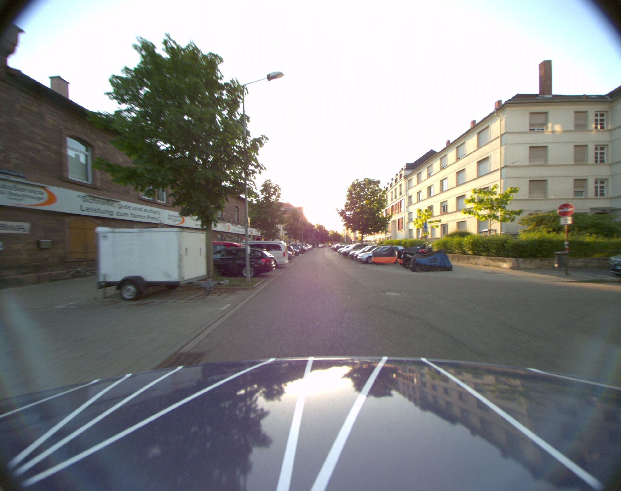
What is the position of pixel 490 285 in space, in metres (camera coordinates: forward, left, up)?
(8.60, -7.03, -1.46)

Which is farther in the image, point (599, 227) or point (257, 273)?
point (599, 227)

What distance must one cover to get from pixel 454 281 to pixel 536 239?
592 centimetres

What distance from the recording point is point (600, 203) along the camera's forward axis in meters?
19.6

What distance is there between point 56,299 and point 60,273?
3.60m

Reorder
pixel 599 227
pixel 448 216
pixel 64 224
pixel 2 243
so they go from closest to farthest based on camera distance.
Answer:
pixel 2 243
pixel 64 224
pixel 599 227
pixel 448 216

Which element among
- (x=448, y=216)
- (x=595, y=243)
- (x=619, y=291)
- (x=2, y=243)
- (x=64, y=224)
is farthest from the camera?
(x=448, y=216)

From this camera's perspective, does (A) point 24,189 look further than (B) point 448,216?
No

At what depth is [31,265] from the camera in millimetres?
8346

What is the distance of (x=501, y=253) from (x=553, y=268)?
2.17 metres

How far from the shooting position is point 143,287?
618cm

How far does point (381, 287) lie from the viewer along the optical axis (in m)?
8.29

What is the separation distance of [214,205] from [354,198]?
17.2m

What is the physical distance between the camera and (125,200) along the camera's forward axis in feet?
40.2

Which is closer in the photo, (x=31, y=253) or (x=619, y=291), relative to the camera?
(x=619, y=291)

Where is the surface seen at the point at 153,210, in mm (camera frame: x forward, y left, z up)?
(14044, 10178, 2428)

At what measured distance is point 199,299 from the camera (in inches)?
271

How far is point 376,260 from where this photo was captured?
16.5 m

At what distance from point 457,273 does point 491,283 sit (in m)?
2.51

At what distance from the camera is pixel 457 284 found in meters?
8.71

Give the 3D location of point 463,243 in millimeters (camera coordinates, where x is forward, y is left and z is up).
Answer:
(14924, -10402, 270)

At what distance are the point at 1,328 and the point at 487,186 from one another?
3063cm

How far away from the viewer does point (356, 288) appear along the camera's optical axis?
8080 mm
